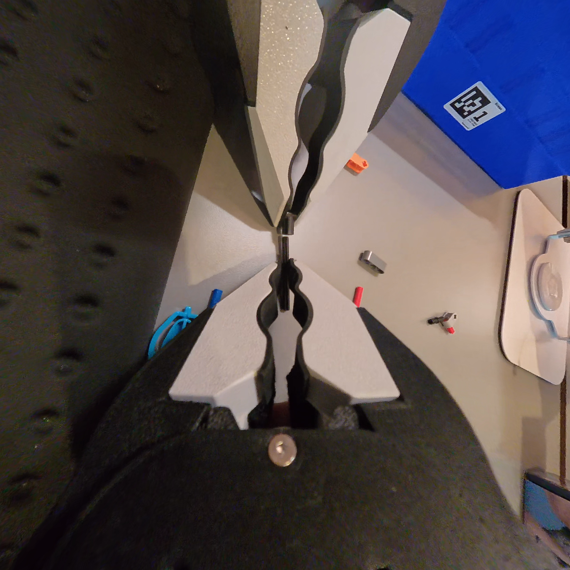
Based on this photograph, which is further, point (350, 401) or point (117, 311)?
point (117, 311)

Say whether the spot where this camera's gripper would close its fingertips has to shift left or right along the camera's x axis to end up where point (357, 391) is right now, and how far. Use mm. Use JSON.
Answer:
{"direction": "right", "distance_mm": 19}

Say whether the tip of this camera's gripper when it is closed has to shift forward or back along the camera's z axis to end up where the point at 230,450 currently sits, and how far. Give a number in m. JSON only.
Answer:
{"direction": "back", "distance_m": 0.103}

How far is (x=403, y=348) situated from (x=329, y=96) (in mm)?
124

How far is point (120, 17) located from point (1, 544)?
0.693 ft

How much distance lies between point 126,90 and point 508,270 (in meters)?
0.39

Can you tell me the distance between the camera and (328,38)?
11.1 centimetres

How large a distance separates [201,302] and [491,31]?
262 millimetres

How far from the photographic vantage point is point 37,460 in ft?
0.28

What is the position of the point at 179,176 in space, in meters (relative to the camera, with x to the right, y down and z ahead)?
(-0.052, -0.054, 0.118)

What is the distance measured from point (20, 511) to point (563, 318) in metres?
0.54

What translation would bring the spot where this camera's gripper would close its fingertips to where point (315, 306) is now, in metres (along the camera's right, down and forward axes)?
(0.012, 0.023, -0.057)

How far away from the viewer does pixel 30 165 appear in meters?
0.09

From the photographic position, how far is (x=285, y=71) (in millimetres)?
97

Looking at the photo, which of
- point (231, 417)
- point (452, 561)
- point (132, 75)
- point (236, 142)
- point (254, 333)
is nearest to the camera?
point (452, 561)

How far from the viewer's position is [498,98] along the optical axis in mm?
199

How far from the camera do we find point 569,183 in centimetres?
38.6

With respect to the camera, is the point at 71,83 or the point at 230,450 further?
the point at 71,83

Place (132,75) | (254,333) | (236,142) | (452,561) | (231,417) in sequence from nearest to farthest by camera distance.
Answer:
(452,561) → (231,417) → (254,333) → (132,75) → (236,142)

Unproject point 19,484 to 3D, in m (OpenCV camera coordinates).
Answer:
(-0.094, 0.070, 0.084)

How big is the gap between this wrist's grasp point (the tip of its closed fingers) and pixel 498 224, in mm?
288

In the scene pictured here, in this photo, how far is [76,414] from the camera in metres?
0.09

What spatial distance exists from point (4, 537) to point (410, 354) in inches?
5.91

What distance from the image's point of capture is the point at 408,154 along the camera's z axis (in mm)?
219

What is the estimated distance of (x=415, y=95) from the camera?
219mm

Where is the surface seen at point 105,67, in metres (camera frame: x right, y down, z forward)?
(-0.078, -0.094, 0.104)

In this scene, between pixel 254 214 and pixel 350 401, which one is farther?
pixel 254 214
